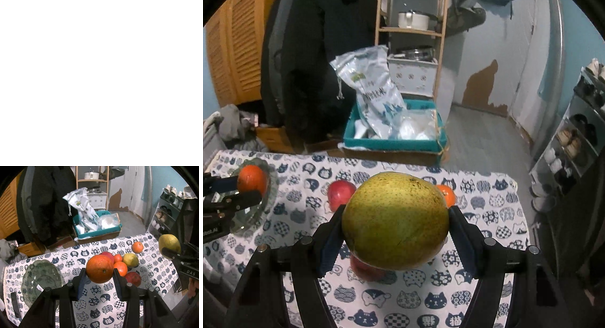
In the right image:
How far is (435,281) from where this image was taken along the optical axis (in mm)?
249

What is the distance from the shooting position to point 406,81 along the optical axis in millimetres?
681

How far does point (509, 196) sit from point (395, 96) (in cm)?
54.7

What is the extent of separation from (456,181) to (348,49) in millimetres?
599

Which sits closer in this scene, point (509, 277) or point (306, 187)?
point (509, 277)

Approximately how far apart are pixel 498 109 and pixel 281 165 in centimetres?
191.1

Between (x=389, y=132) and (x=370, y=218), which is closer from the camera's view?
(x=370, y=218)

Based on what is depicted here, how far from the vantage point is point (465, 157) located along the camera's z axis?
1.050 metres

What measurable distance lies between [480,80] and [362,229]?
170.6 centimetres

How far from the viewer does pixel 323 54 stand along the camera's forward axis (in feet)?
1.523

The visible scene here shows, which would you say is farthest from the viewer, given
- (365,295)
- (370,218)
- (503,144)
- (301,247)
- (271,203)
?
(503,144)

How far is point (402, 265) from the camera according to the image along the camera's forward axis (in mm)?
86

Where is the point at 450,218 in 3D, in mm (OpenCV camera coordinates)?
(32, 36, 103)

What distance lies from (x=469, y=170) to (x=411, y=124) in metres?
0.587

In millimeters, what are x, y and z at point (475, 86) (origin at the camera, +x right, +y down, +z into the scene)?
(711, -761, 1403)

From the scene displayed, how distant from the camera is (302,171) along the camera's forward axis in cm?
36.6

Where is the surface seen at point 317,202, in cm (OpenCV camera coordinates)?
(-19.6, 8.8, 33.4)

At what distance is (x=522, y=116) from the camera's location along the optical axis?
1352mm

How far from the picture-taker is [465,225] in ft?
0.287

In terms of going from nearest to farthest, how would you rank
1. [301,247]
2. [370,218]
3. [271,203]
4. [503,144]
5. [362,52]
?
[301,247]
[370,218]
[271,203]
[362,52]
[503,144]

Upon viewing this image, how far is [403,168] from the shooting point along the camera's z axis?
40.7 centimetres

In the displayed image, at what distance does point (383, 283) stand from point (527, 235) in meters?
0.335

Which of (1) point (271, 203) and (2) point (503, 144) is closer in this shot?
(1) point (271, 203)
